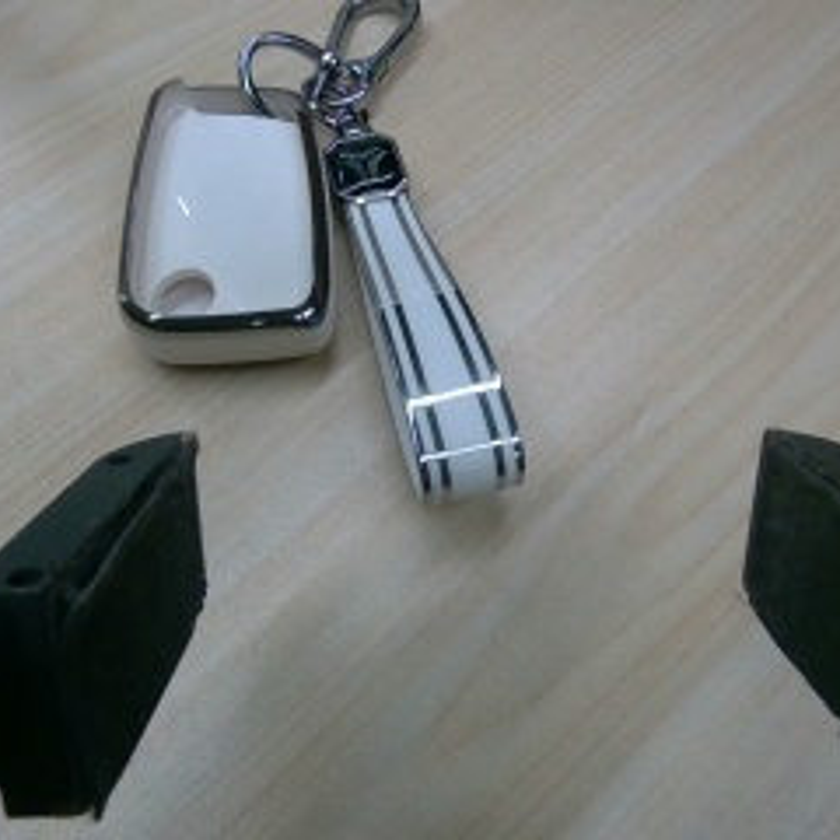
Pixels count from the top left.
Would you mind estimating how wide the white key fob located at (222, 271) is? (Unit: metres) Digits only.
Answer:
0.039
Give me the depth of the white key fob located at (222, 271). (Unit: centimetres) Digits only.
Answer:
14.5
